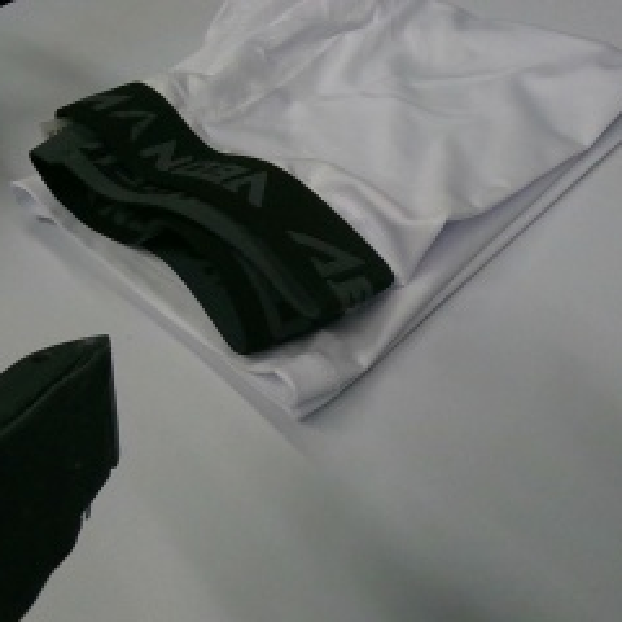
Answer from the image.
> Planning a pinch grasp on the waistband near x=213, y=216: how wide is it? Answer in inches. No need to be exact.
Approx. 2in
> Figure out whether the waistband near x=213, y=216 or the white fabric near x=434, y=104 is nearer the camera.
The waistband
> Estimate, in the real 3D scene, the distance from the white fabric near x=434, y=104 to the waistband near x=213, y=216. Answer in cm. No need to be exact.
Approx. 13cm
